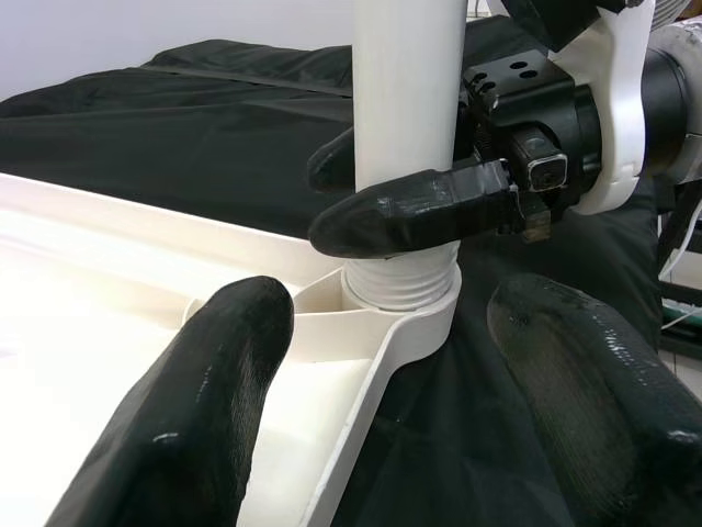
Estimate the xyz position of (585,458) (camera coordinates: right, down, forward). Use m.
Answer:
(0.035, 0.030, 0.066)

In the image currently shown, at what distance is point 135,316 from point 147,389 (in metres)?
0.174

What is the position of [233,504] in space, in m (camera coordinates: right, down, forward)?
(-0.018, 0.036, 0.065)

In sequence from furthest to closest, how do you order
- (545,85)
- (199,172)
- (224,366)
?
(199,172) → (545,85) → (224,366)

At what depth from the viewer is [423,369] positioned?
20.0 centimetres

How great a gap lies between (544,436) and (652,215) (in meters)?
0.262

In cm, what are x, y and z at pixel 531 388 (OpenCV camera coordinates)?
(3.3, 2.4, 8.3)

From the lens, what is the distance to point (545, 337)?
0.077 meters

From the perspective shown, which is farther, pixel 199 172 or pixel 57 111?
pixel 57 111

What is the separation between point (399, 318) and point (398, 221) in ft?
0.178

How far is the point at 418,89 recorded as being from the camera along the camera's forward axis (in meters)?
0.138

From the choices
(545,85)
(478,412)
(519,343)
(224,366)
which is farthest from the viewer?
(478,412)

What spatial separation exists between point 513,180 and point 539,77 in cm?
3.3

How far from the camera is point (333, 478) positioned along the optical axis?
14.0cm

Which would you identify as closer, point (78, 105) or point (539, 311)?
point (539, 311)

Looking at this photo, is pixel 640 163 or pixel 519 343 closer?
pixel 519 343

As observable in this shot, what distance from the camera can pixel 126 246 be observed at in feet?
0.779

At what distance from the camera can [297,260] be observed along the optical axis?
0.695 ft

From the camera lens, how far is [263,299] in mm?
87

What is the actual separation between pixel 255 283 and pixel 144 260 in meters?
0.161

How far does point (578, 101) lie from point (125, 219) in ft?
0.706

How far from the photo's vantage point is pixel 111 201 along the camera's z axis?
0.757 feet

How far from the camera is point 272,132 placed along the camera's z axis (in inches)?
14.33
